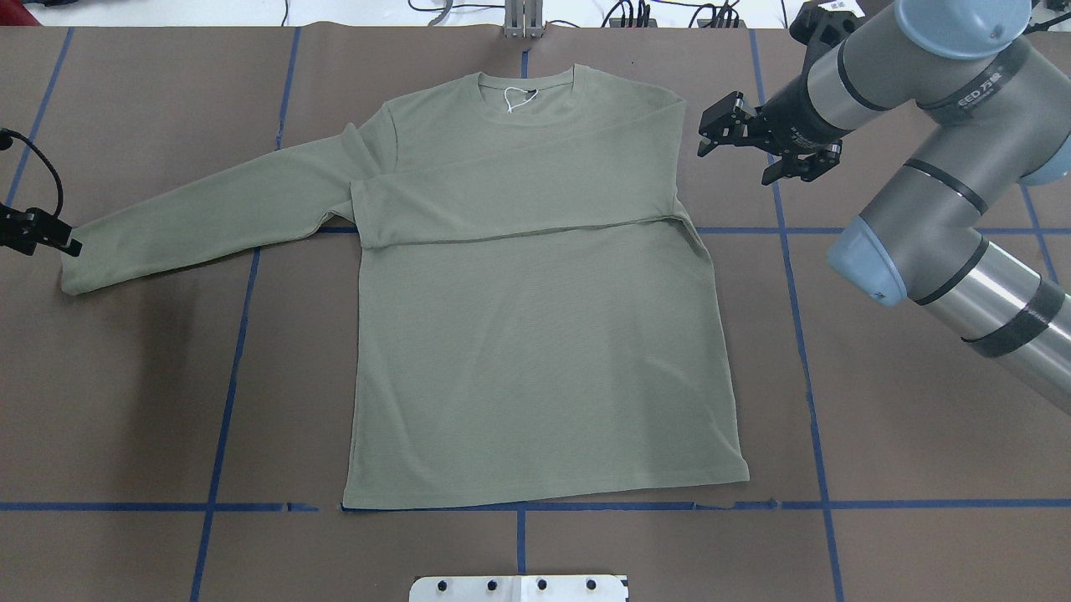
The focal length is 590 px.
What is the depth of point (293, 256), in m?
0.880
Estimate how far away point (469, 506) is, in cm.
75.7
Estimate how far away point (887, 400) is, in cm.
81.7
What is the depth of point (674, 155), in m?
0.934
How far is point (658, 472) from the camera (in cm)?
77.1
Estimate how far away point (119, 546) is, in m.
0.735
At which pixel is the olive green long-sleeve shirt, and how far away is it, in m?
(534, 320), 0.850 m
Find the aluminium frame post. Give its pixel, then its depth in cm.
(523, 18), 99.2 cm
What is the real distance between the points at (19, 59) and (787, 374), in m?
1.355
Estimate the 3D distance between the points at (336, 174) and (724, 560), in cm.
78.4
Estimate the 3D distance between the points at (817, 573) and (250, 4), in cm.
141.8
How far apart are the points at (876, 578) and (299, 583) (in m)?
0.719
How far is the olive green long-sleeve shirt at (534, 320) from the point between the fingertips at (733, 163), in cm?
34.1
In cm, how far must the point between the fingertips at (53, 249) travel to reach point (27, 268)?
6.5
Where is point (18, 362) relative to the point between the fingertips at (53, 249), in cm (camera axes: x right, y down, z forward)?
-2.9, 16.0, -2.3
